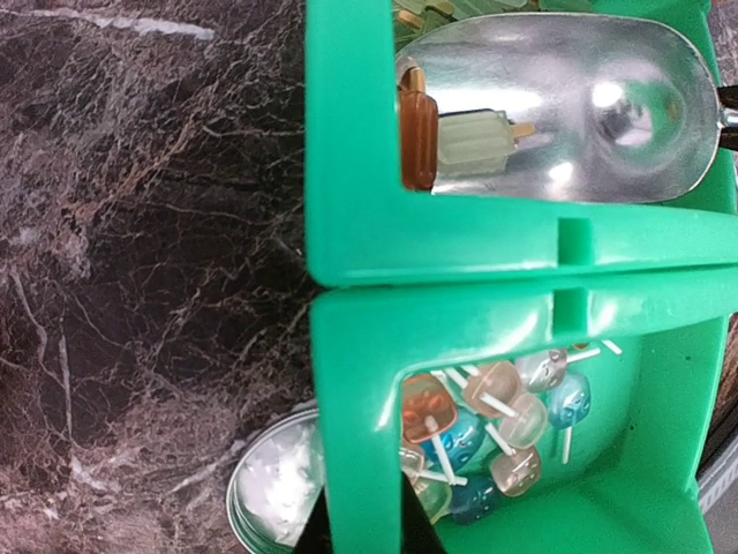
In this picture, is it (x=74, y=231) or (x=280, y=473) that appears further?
(x=280, y=473)

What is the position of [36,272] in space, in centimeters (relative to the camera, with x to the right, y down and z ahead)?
(-12.0, -0.2, 11.3)

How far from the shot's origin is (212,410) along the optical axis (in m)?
0.133

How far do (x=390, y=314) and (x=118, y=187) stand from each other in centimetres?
11.5

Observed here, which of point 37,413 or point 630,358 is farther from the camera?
point 630,358

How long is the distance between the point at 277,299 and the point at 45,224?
0.092m

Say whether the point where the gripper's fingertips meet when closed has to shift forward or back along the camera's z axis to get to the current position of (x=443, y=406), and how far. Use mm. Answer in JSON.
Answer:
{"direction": "forward", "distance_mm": 30}

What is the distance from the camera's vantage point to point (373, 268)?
0.147 ft

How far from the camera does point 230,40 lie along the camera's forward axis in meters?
0.113

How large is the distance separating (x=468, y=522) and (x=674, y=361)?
0.367 feet

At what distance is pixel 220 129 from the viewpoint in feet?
0.387

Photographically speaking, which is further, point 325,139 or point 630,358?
point 630,358

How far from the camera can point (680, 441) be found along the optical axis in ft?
0.408

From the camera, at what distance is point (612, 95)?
10.3cm

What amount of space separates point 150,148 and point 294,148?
0.049 meters

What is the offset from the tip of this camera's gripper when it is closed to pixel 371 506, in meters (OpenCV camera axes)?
(-0.001, -0.020, -0.040)

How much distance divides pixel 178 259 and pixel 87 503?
0.415 ft

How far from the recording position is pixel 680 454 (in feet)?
0.404

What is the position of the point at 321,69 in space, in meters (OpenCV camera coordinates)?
(-0.005, -0.026, 0.044)

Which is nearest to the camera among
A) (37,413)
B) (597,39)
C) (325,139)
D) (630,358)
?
(325,139)

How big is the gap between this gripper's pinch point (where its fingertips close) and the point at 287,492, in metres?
0.067

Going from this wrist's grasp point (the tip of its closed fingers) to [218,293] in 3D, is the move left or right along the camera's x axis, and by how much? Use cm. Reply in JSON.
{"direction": "left", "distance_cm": 4.9}

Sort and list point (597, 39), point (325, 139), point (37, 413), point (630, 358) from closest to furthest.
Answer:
1. point (325, 139)
2. point (597, 39)
3. point (37, 413)
4. point (630, 358)

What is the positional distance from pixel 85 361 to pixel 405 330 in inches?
5.25

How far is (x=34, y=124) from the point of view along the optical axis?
10.4 centimetres

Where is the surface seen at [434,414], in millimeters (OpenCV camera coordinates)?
(24, 44, 122)

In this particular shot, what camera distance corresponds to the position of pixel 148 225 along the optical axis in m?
0.119
